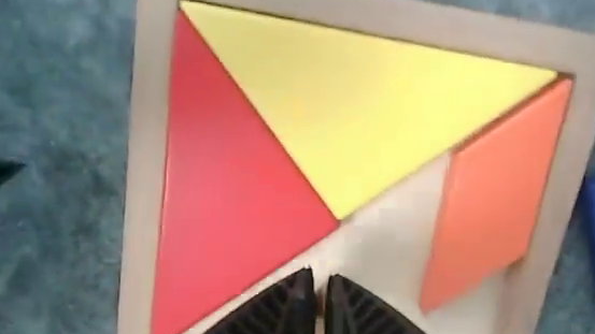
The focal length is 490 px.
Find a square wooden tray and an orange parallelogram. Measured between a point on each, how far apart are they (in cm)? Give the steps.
Square wooden tray: at (366, 10), depth ≈ 12.0 cm
Orange parallelogram: at (495, 198), depth ≈ 13.4 cm
Gap in the image plane ≈ 5.8 cm
Depth gap = 13.4 - 12.0 = 1.4 cm
Straight-line distance = √(gap in the image plane² + depth gap²) = √(5.8² + 1.4²) = 6.0 cm
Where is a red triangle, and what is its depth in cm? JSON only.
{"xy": [227, 176], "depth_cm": 13.2}
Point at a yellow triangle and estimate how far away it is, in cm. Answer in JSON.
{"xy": [366, 101], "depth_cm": 12.6}
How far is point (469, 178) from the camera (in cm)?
13.2
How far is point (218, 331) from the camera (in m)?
0.10
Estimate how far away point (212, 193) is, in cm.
13.3
